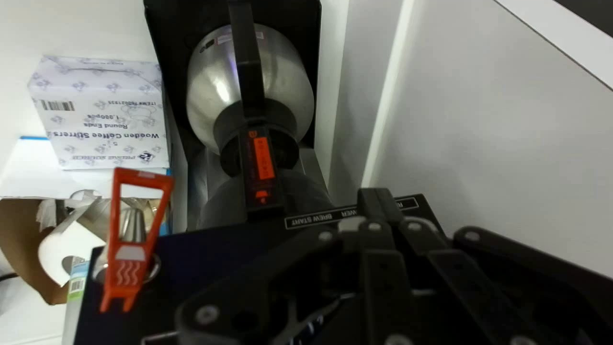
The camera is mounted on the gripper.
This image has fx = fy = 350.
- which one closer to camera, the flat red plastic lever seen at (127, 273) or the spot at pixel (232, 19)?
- The flat red plastic lever seen at (127, 273).
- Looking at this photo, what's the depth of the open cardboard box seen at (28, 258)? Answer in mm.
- 619 mm.
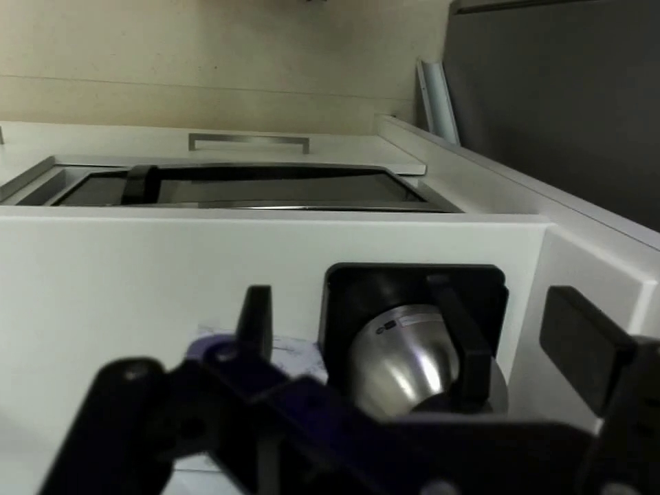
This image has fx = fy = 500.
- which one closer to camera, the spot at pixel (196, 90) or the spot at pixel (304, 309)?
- The spot at pixel (304, 309).
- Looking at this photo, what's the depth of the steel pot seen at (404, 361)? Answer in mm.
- 528 mm.
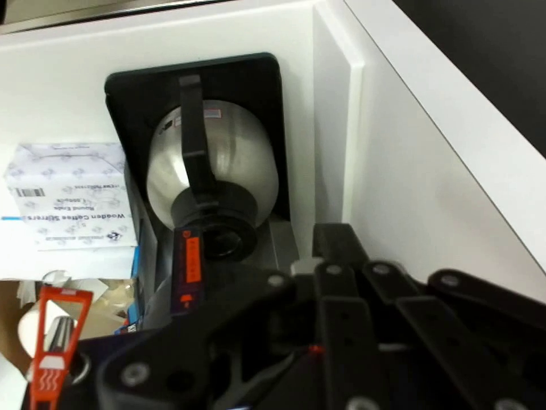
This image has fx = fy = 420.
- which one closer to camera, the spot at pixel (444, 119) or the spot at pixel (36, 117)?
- The spot at pixel (444, 119).
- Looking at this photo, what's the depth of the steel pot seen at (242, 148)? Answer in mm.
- 501 mm.
